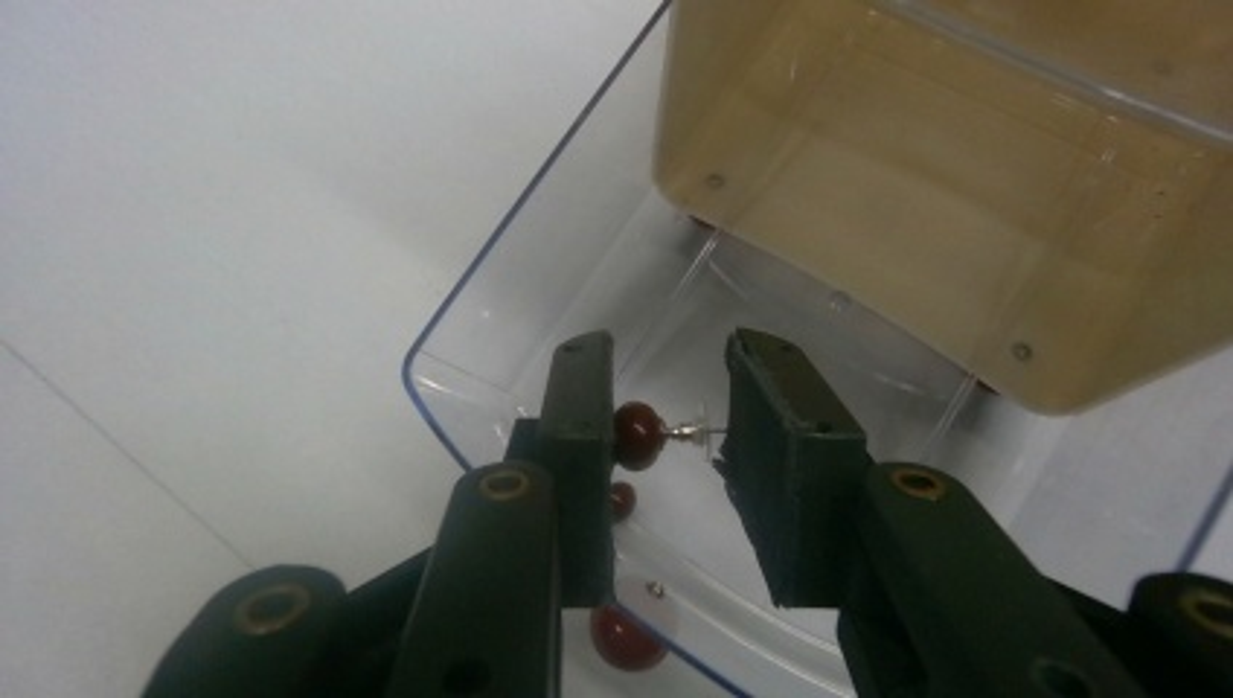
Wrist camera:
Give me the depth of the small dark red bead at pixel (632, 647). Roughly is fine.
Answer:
12 centimeters
